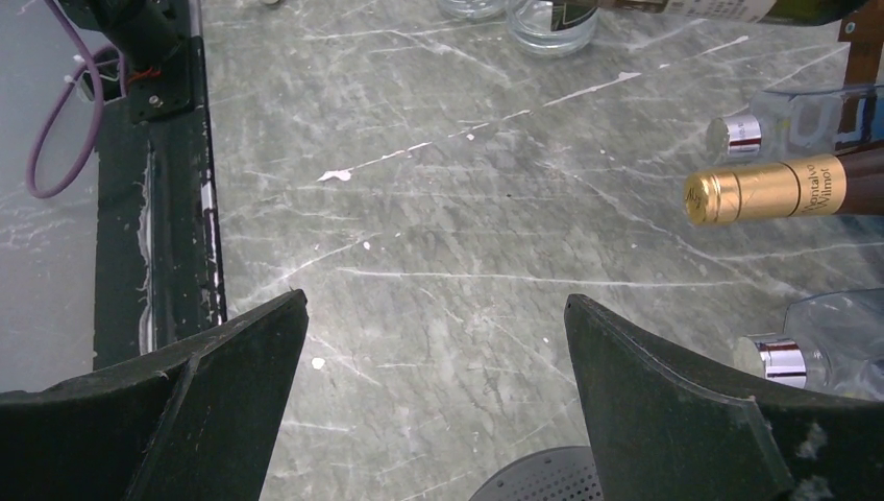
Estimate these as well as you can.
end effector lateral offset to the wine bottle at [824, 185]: right: 18.1 cm
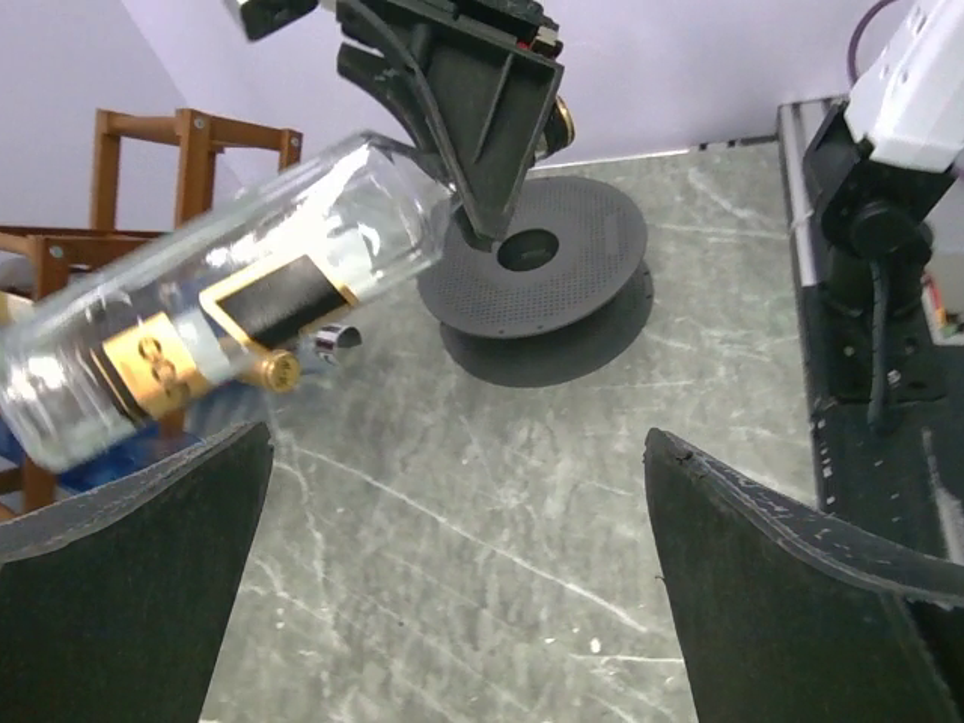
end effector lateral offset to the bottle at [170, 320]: left: 12.5 cm
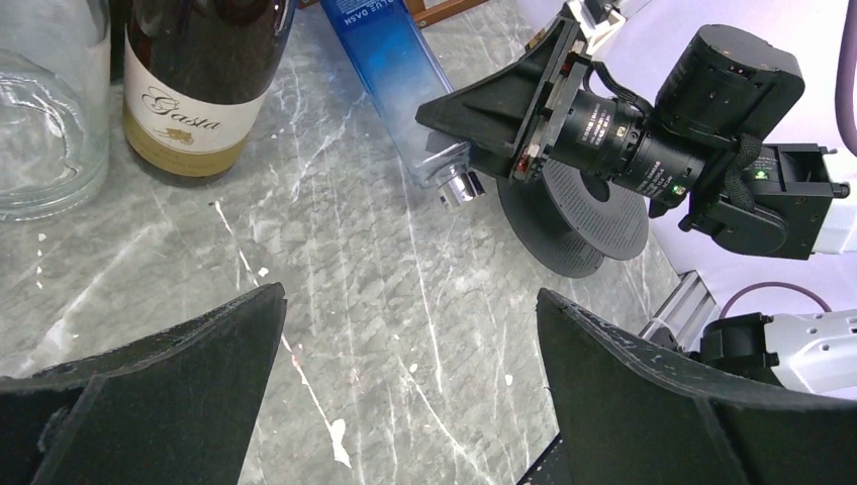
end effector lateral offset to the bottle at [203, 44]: left: 10.1 cm
